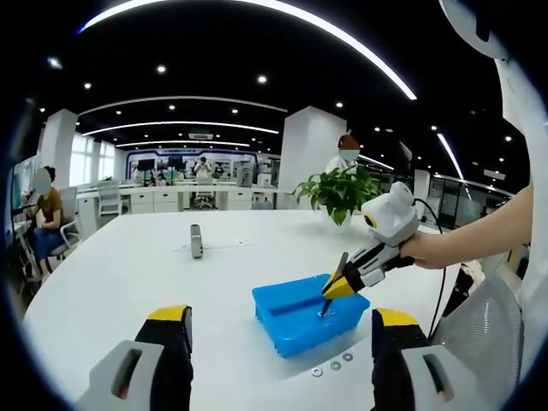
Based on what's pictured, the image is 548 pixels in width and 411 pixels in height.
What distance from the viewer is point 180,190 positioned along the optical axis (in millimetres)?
2305

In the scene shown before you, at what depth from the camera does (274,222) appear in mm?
939

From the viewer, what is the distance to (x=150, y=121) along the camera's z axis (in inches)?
127.44

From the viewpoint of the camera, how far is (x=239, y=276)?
40.2 centimetres

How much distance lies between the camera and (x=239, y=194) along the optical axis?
2.801 m

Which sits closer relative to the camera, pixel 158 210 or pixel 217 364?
pixel 217 364

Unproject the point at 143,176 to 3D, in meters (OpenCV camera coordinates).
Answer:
(-4.039, -1.269, 3.936)

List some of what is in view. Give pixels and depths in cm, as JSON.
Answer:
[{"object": "container", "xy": [295, 318], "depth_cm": 28.0}]

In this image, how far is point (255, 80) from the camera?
95.07 inches

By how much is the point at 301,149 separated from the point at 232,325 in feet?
10.340

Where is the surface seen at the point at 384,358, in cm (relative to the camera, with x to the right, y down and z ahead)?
(4.4, 6.0, 5.2)

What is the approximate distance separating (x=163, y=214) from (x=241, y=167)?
2.626 meters

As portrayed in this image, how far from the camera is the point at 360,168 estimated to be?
0.729 meters

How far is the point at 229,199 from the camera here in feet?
9.003

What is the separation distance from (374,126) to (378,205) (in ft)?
13.782

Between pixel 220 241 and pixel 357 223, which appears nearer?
pixel 220 241

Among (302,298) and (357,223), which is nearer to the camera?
(302,298)

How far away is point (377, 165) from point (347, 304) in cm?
525.7
